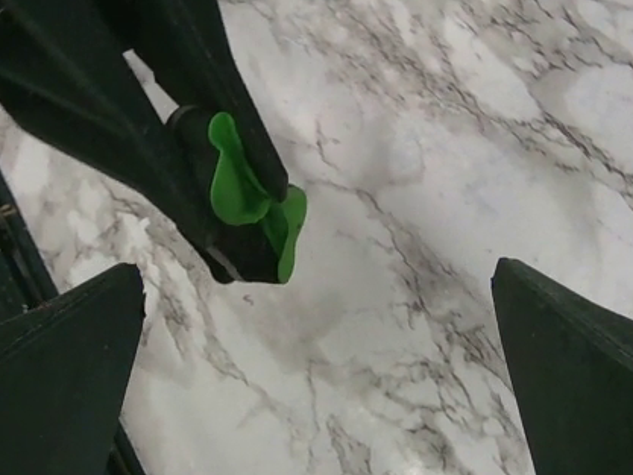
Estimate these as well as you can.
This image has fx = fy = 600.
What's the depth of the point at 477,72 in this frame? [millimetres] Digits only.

322

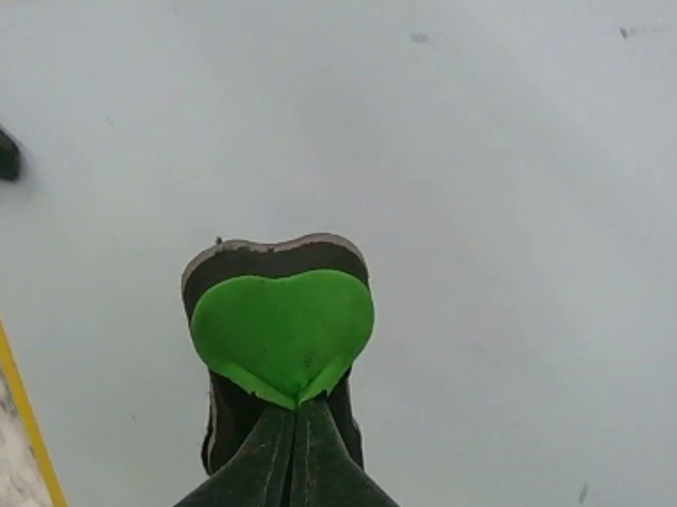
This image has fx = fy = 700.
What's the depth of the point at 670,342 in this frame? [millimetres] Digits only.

277

